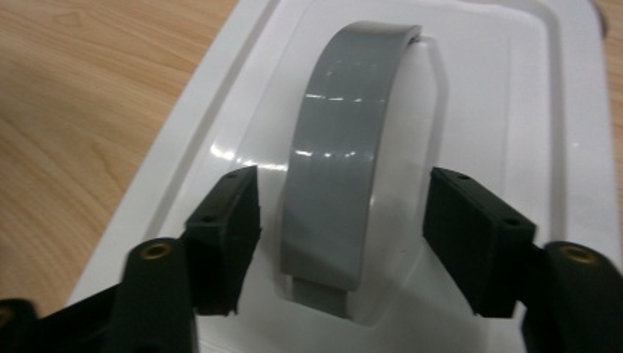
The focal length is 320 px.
Can you tell how far the grey handle at <341, 147> is from the camera? Measure in inches. 3.4
Where along the depth axis is the white lid at <515, 88>, counting from the camera? Measure in inches. 5.3
The spot at <150, 258> — depth? Measure in inches. 2.5
Next, the distance between the white lid at <515, 88> and the grey handle at <341, 147>. Measure in inches. 3.8
